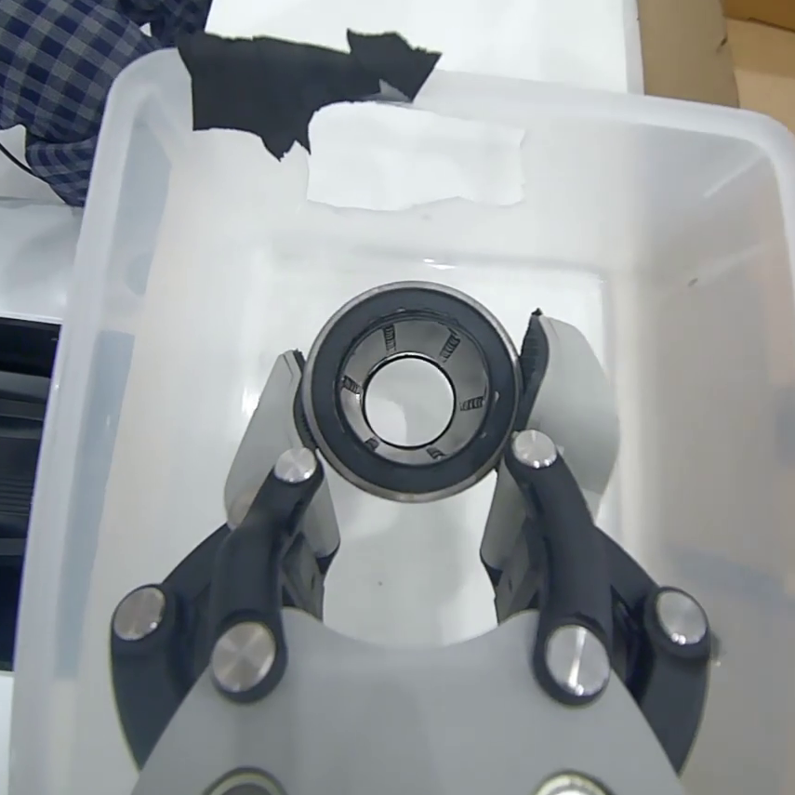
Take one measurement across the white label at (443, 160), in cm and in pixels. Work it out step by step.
Physical size ≈ 6.9 cm
Endpoints: (312, 153), (521, 165)
Apparent size = √((521 - 312)² + (165 - 153)²) = 209 px
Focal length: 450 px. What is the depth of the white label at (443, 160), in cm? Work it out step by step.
Distance = focal length · physical size / apparent size = 450 · 6.9 / 209 = 14.9 cm
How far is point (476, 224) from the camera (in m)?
0.185
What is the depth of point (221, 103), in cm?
12.4
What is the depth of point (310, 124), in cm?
13.2
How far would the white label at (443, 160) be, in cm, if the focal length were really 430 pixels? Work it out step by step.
Distance = focal length · physical size / apparent size = 430 · 6.9 / 209 = 14.2 cm
